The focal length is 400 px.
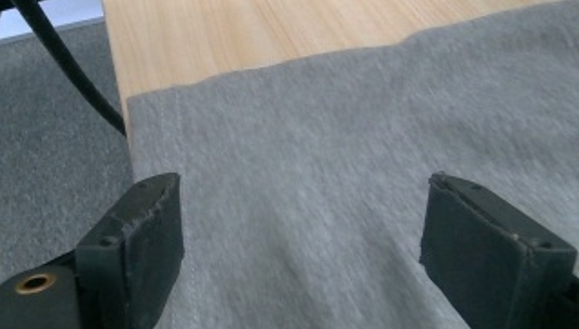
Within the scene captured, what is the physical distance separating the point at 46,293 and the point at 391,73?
14.4 centimetres

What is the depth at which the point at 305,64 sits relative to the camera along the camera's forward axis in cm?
17.1

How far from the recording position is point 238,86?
166mm

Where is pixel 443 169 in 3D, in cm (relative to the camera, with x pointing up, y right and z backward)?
(-0.2, 5.3, -14.0)

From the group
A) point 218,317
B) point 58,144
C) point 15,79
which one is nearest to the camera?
point 218,317

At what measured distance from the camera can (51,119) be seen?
1029 millimetres

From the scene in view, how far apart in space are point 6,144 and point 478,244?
1.212 meters

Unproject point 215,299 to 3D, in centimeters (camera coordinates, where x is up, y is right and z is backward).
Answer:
(-4.2, -2.3, -12.1)

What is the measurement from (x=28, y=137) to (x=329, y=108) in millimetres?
1105

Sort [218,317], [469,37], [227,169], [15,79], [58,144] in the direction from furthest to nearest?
[15,79] → [58,144] → [469,37] → [227,169] → [218,317]

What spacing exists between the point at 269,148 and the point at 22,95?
1.218 m

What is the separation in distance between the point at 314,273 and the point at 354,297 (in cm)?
1.4

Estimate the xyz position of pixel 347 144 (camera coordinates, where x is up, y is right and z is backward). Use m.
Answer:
(0.007, 0.021, -0.149)

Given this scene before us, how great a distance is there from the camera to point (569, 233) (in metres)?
0.124

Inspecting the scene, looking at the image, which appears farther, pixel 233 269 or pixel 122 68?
pixel 122 68

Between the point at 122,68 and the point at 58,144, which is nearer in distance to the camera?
the point at 122,68

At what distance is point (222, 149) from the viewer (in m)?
0.149

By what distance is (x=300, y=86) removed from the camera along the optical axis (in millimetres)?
165

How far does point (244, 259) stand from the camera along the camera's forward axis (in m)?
0.127

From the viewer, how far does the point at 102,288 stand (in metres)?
0.067

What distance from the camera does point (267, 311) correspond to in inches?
4.65

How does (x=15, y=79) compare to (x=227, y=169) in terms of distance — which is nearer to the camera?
(x=227, y=169)
